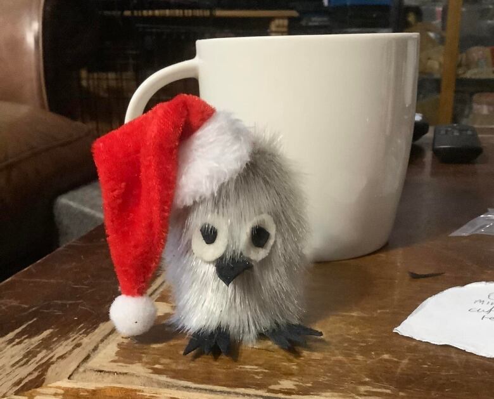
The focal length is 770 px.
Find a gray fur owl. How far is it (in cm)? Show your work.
Pixel: (203, 226)
Endpoints: (146, 113), (283, 347)
Span in pixels = √((283 - 146)² + (347 - 113)²) = 271 px
Actual span ≈ 9.6 cm
Depth = focal length × actual span / span in pixels = 770 × 9.6 / 271 = 27.3 cm
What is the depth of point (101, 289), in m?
0.35
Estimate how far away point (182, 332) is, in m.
0.29
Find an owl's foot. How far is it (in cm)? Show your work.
Pixel: (291, 335)
Endpoints: (264, 334), (322, 332)
Span in pixels = √((322 - 264)² + (334 - 332)²) = 58 px
Actual span ≈ 2.1 cm
Depth = focal length × actual span / span in pixels = 770 × 2.1 / 58 = 27.9 cm
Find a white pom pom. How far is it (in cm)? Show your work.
Pixel: (132, 314)
Endpoints: (109, 315), (155, 313)
Span in pixels = √((155 - 109)² + (315 - 313)²) = 46 px
Actual span ≈ 1.6 cm
Depth = focal length × actual span / span in pixels = 770 × 1.6 / 46 = 26.8 cm
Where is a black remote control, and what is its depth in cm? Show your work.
Pixel: (456, 143)
Endpoints: (432, 140), (481, 148)
Span in pixels = √((481 - 432)² + (148 - 140)²) = 50 px
Actual span ≈ 3.8 cm
Depth = focal length × actual span / span in pixels = 770 × 3.8 / 50 = 58.5 cm
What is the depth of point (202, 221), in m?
0.27
